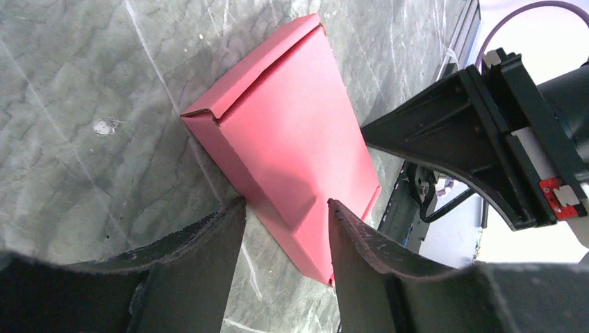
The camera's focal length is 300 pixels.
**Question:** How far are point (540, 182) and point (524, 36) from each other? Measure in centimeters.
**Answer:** 50.7 centimeters

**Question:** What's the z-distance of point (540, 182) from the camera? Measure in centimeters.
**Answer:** 14.9 centimeters

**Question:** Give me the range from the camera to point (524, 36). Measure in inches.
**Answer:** 20.0 inches

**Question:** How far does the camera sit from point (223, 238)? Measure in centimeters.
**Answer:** 11.9 centimeters

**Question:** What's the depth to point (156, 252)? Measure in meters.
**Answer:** 0.081 meters

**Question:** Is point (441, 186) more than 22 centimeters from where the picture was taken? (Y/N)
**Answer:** Y

